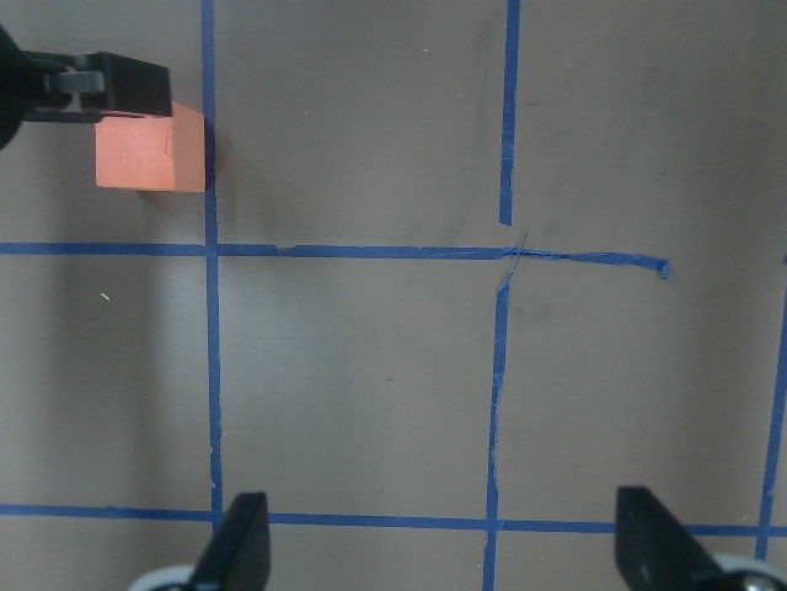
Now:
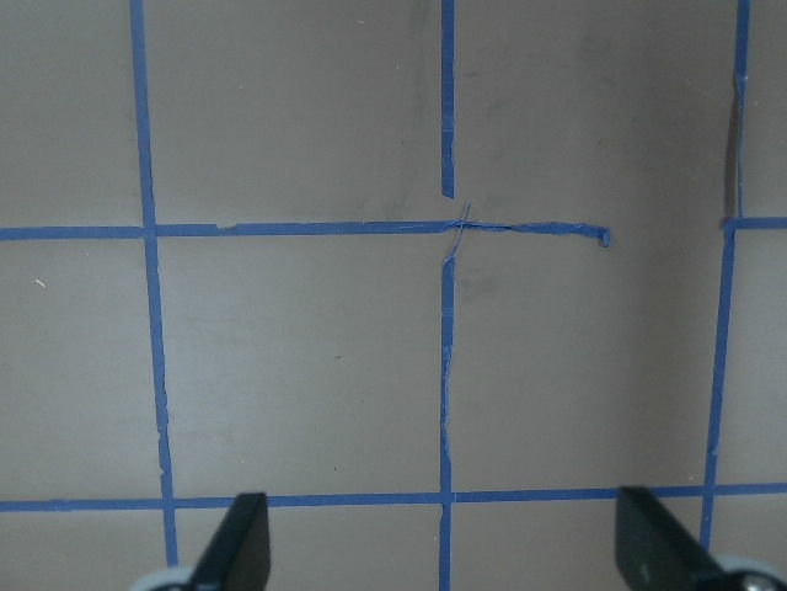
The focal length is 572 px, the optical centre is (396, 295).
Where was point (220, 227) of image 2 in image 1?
[280, 248]
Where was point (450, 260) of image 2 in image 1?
[505, 287]
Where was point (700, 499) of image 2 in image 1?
[753, 539]
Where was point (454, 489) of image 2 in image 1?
[500, 517]
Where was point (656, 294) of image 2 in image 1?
[715, 329]
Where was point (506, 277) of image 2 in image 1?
[561, 306]
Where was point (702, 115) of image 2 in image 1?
[769, 148]
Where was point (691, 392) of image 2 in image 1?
[749, 429]
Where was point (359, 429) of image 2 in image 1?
[408, 452]
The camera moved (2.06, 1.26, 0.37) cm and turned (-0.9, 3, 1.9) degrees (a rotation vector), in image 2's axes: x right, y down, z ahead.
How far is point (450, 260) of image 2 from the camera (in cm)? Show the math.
In image 1: (505, 287)
Lens distortion: small
Without the rotation = (505, 287) rotated by (0.9, -3, -1.9) degrees = (474, 275)
Parallax in x = 474 - 450 = 24 px
Pixels from centre = 474 - 396 = 78 px
Depth = (focal length * move right - pixels from centre * move ahead) / parallax = (572 * 2.06 - 78 * 0.37) / 24 = (1178.32 - 28.86) / 24 = 1149.46 / 24 = 47.9 cm
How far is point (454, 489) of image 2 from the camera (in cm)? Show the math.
In image 1: (500, 517)
Lens distortion: small
Without the rotation = (500, 517) rotated by (0.9, -3, -1.9) degrees = (476, 502)
Parallax in x = 476 - 454 = 22 px
Pixels from centre = 476 - 396 = 80 px
Depth = (focal length * move right - pixels from centre * move ahead) / parallax = (572 * 2.06 - 80 * 0.37) / 22 = (1178.32 - 29.6) / 22 = 1148.72 / 22 = 52.2 cm
